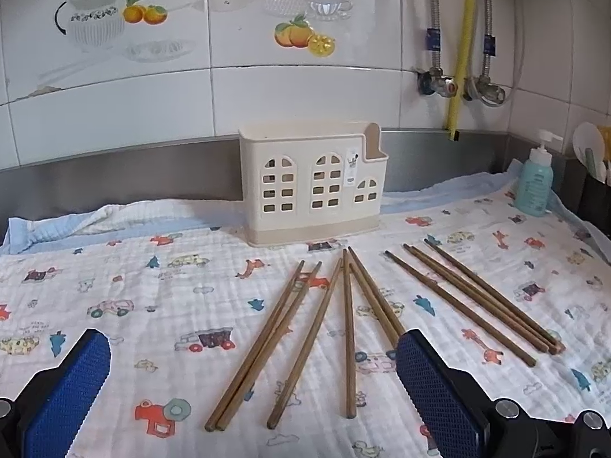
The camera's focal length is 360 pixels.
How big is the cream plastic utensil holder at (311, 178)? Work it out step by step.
Real span ≈ 15.8 cm
Edges: (311, 122), (319, 240)
Span in pixels = sqrt((319 - 311)^2 + (240 - 122)^2) = 118 px
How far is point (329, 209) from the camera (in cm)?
45.1
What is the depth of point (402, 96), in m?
0.56
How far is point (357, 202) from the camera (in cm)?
45.8
